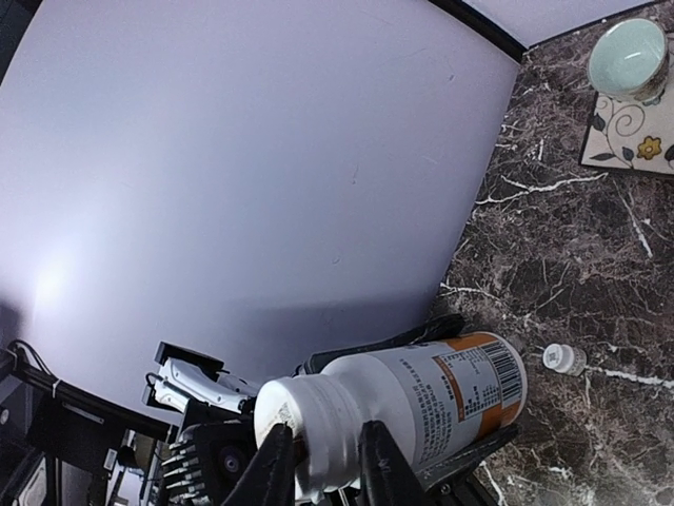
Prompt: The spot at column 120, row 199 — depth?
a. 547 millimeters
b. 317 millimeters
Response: a

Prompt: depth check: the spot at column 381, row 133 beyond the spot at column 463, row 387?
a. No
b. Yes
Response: b

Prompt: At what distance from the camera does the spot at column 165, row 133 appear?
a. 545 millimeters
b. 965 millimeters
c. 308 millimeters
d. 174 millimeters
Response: a

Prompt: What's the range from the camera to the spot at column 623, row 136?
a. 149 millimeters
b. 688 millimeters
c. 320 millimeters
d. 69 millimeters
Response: c

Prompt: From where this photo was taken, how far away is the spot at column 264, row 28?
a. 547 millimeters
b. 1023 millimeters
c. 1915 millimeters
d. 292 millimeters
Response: a

